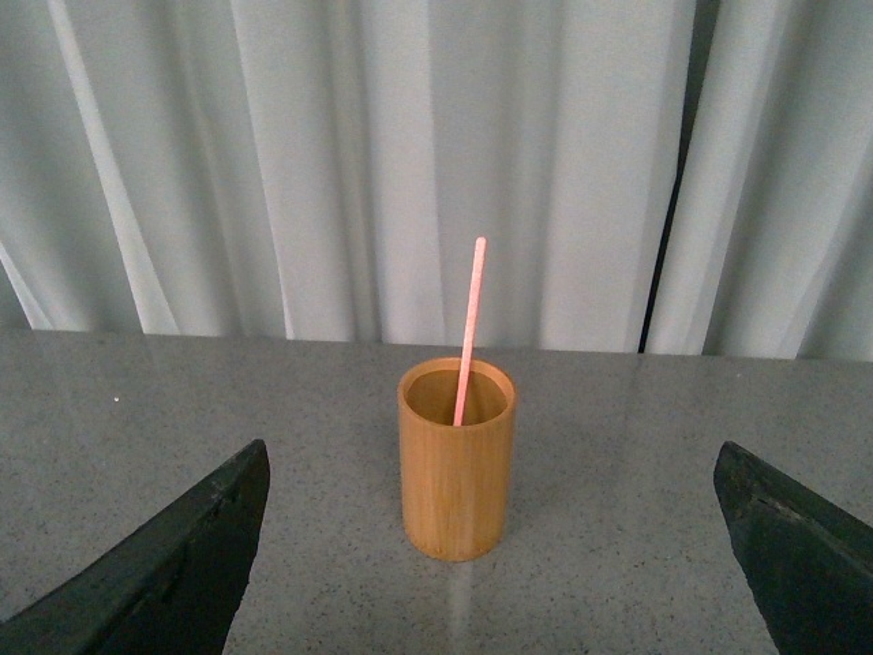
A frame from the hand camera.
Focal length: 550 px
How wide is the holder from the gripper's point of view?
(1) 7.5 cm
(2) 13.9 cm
1
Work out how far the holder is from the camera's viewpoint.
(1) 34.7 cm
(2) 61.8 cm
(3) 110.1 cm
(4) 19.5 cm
1
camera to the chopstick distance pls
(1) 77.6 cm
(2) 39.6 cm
2
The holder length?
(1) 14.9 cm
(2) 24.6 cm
1
